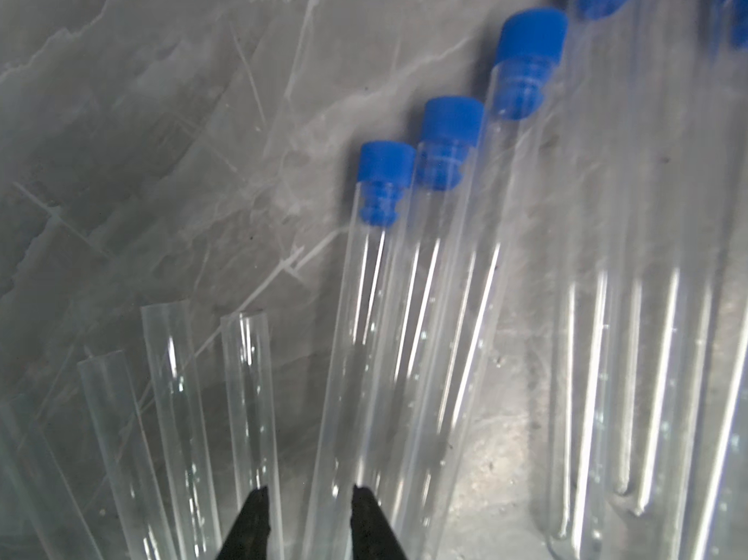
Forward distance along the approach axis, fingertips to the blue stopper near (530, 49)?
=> About 1.7 inches, forward only.
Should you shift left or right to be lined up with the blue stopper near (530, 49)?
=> Going by the photo, right.
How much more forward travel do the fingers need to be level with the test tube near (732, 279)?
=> Approx. 0.9 inches.
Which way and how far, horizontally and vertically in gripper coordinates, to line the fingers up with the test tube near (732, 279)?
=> Go 4.2 inches right and 2.0 inches up.
